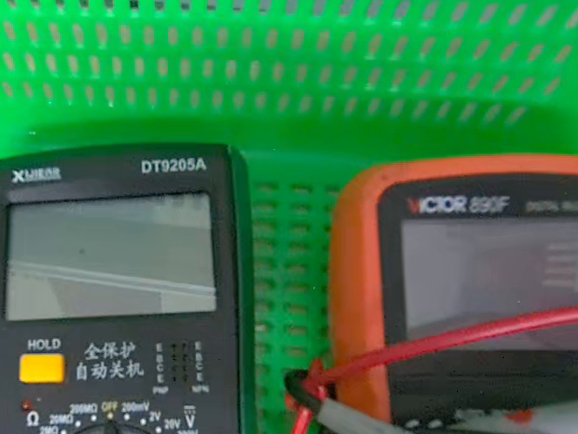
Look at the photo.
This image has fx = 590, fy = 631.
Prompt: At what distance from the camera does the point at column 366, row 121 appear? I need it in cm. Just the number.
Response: 21.2

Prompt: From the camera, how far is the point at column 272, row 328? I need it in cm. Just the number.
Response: 20.0

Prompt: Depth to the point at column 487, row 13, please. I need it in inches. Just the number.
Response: 7.1

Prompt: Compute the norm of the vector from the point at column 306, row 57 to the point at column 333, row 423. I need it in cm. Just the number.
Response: 10.0

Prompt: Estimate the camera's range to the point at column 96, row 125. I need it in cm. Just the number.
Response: 20.5

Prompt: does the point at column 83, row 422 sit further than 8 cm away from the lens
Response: yes

